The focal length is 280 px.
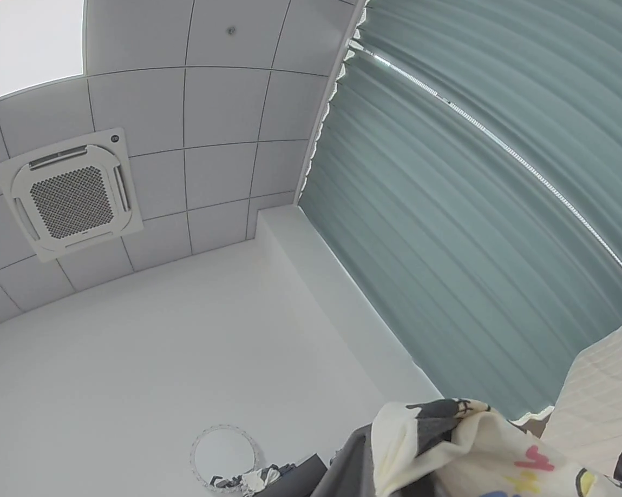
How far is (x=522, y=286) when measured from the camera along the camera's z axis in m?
1.25

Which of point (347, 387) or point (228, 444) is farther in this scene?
point (347, 387)

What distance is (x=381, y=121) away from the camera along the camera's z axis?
1887 mm

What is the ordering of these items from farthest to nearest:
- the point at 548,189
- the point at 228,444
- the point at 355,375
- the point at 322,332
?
the point at 322,332, the point at 355,375, the point at 228,444, the point at 548,189

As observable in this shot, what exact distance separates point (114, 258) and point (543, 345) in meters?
3.35

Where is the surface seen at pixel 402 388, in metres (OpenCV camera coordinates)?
(0.693, 1.099, 1.949)

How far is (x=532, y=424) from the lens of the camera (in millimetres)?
1172

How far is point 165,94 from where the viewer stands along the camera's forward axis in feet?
5.53

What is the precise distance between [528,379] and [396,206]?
58.41 inches

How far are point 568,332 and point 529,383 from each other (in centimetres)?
46.4

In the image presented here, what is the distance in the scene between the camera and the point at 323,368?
231.5cm

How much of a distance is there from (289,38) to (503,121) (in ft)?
5.02

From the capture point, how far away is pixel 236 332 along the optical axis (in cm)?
240.7

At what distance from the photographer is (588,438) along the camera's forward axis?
14.57 inches

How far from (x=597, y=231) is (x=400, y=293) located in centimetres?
146.2

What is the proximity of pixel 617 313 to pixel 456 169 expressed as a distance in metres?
1.19

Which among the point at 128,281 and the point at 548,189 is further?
the point at 128,281

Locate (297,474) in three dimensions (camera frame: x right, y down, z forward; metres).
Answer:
(-0.149, 1.381, 1.424)

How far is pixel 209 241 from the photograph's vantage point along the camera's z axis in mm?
2909

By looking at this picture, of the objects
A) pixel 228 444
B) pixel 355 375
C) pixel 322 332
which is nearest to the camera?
pixel 228 444

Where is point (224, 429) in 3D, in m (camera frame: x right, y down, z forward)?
(-0.705, 1.310, 1.842)

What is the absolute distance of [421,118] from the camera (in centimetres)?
160.2

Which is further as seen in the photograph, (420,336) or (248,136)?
(248,136)
